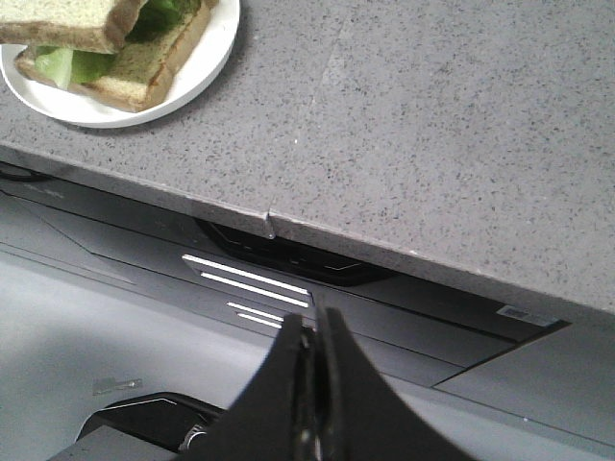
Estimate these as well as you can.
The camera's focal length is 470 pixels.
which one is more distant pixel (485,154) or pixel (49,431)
pixel (49,431)
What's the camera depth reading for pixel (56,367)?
~1.130m
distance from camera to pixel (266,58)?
~0.360m
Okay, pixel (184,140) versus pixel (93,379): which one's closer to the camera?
pixel (184,140)
